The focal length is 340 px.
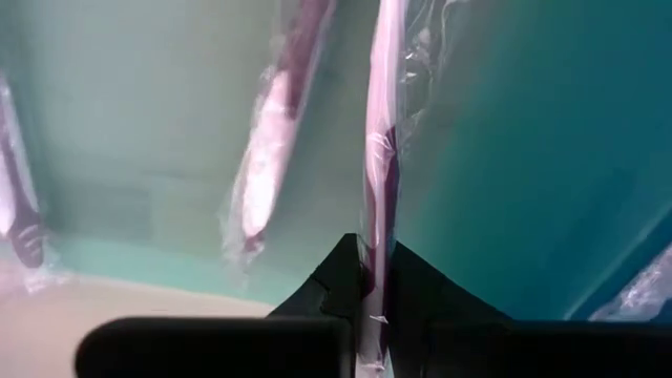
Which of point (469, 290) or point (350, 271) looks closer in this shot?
point (350, 271)

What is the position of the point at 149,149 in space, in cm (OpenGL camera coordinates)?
(-6.5, 1.4, -11.8)

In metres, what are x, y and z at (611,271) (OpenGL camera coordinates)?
(0.117, -0.034, -0.143)

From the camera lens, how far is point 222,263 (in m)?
0.148

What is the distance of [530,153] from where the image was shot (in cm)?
11.5

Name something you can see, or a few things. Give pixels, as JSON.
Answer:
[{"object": "wrapped toothbrush", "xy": [380, 147]}]

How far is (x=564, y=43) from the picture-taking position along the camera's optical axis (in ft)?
0.316

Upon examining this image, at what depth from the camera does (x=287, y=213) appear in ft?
0.433

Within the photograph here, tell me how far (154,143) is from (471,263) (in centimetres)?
13.1

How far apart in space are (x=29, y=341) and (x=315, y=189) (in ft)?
0.618

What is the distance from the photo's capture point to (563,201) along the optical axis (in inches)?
4.94

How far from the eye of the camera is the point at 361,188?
0.125 meters

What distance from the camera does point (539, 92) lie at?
104 millimetres

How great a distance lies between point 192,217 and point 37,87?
64 mm

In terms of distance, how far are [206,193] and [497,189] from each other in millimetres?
107

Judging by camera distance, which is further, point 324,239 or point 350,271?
point 324,239

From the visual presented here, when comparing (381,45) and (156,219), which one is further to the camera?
(156,219)

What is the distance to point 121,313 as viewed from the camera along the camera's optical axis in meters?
0.169
